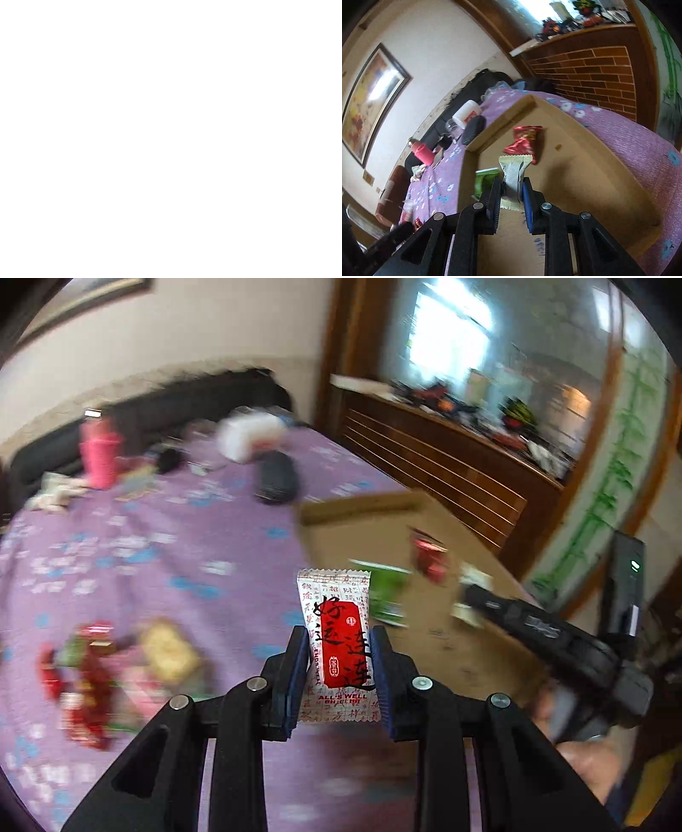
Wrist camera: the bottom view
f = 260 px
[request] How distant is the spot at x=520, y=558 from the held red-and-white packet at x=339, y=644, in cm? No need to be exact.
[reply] Roughly 95 centimeters
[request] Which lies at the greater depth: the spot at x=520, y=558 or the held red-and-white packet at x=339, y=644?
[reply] The spot at x=520, y=558
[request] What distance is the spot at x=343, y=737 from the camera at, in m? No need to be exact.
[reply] Roughly 0.17 meters
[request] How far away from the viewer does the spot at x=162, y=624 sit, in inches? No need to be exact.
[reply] Roughly 8 inches
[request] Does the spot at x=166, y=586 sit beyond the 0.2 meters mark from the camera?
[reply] Yes
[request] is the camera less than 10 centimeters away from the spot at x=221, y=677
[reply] No
